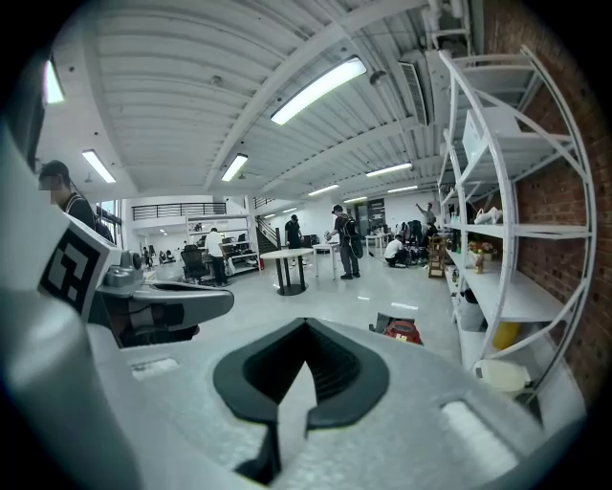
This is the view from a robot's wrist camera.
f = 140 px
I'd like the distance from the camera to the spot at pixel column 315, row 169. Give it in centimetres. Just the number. 388
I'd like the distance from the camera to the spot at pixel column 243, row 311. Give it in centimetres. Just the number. 195
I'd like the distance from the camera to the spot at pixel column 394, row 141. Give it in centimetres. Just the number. 249
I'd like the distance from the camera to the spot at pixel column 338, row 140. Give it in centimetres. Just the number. 253
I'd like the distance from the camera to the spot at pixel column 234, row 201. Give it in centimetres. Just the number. 509
